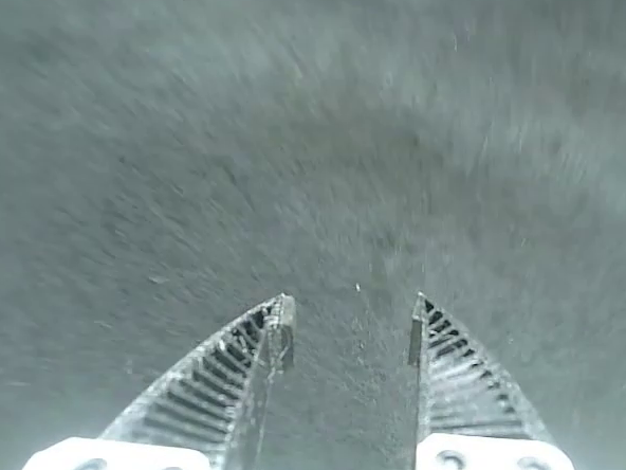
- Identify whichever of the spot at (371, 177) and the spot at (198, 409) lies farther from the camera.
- the spot at (371, 177)
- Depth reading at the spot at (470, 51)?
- approx. 20.6 cm
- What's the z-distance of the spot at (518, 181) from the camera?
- approx. 19.2 cm
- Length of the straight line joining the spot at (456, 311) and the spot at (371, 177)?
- approx. 6.0 cm
